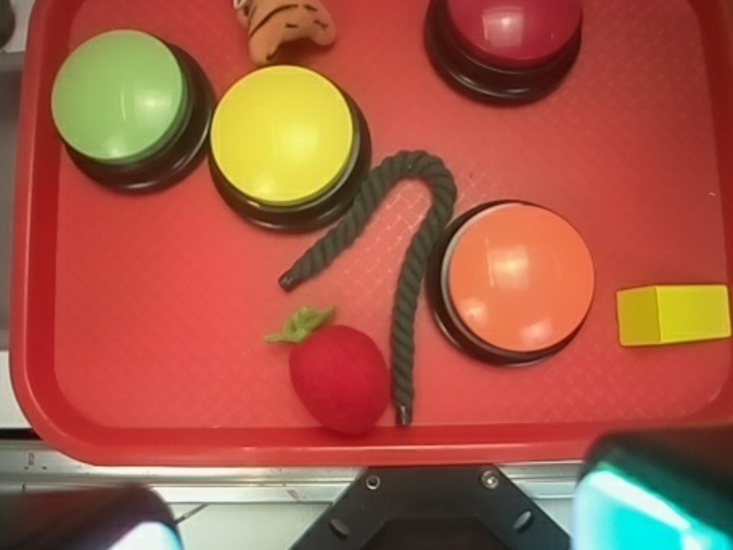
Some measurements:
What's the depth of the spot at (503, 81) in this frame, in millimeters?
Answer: It's roughly 285 millimeters from the lens.
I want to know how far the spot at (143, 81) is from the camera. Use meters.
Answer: It's 0.271 meters away.
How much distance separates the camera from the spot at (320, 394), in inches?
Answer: Its depth is about 9.9 inches.
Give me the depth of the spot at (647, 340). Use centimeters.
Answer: It's 26.8 centimeters away.
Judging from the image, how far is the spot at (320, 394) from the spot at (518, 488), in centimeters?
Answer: Estimated: 11.2 centimeters.
